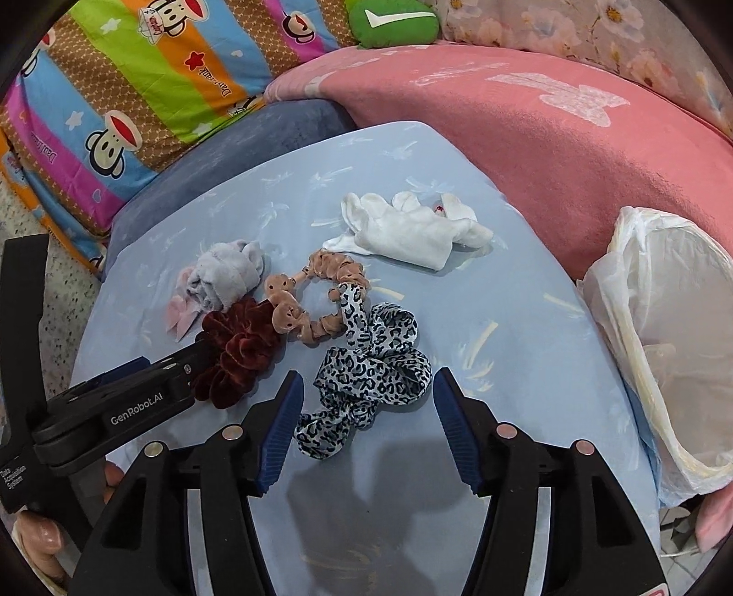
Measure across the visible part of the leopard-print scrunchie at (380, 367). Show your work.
Real size ~ 5.4 cm
Edges: (320, 367), (419, 396)
Size in the image = sqrt((419 - 320)**2 + (396 - 367)**2) = 103 px
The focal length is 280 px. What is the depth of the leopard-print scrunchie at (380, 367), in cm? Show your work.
Distance from the camera = focal length * real size / size in the image = 280 * 5.4 / 103 = 14.7 cm
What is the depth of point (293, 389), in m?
0.106
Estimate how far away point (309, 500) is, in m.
0.129
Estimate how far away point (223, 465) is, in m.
0.061
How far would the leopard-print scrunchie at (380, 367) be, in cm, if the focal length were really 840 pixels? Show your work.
Distance from the camera = focal length * real size / size in the image = 840 * 5.4 / 103 = 44.0 cm
